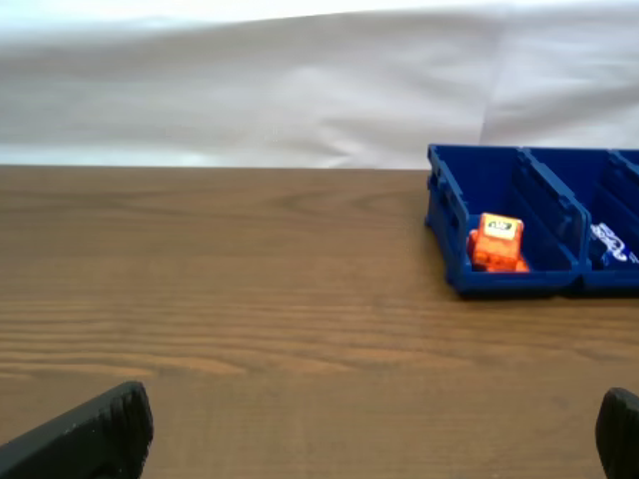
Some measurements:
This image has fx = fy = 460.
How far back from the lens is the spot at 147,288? Its depth is about 15.9 inches.
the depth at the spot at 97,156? I'd say 24.5 inches.
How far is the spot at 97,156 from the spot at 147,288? Approximately 11.7 inches.
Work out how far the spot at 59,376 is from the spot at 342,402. Looks like 7.5 inches.
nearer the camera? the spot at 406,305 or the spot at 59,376 The spot at 59,376 is closest.
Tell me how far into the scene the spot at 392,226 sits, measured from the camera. Depth: 19.2 inches.
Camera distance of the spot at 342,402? 11.7 inches from the camera.
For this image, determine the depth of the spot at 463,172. The depth is 18.6 inches.
